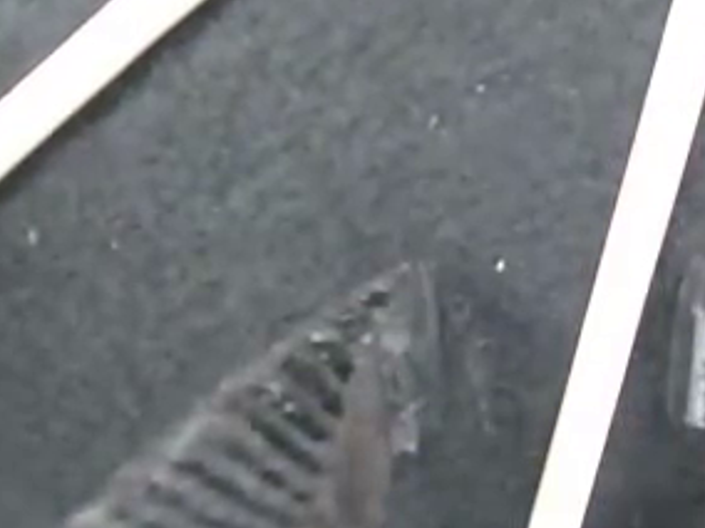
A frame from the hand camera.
Point <696, 474> is how far from the camera?
12.7 centimeters
The single chopstick at <691, 75> is how far from the camera?
11.4 centimeters
Point <529, 492> is how far from the camera?
13.1 centimeters
